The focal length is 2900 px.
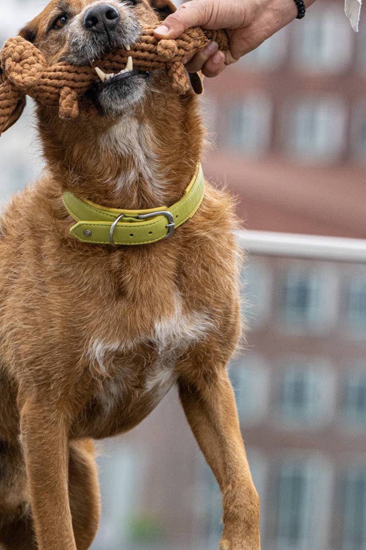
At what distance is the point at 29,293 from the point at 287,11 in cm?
76

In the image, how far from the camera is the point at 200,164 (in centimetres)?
601

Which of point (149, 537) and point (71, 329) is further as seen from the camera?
point (149, 537)

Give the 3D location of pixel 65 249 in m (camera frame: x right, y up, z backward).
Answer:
(-0.23, 0.05, -5.68)

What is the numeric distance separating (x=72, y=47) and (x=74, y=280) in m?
0.57

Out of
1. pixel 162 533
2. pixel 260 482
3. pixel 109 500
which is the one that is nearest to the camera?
pixel 260 482

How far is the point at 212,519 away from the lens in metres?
10.2

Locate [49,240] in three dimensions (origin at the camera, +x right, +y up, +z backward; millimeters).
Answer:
(-265, 68, -5754)

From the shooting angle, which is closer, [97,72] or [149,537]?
[97,72]

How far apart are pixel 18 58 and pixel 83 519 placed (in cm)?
114

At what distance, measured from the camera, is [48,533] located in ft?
17.9

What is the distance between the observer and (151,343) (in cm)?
560

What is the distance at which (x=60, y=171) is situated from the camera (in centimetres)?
593

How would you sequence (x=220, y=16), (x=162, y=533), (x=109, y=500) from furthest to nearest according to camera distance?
(x=162, y=533), (x=109, y=500), (x=220, y=16)

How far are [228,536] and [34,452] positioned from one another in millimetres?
411

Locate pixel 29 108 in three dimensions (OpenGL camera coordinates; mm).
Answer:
(-328, 355, -6186)

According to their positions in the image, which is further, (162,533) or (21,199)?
(162,533)

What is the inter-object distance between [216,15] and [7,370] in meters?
0.93

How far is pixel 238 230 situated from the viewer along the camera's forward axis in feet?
20.2

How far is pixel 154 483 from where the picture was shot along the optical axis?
17506 mm

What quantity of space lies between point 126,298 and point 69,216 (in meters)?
0.30

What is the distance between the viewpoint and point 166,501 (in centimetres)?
1619

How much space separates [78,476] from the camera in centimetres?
623
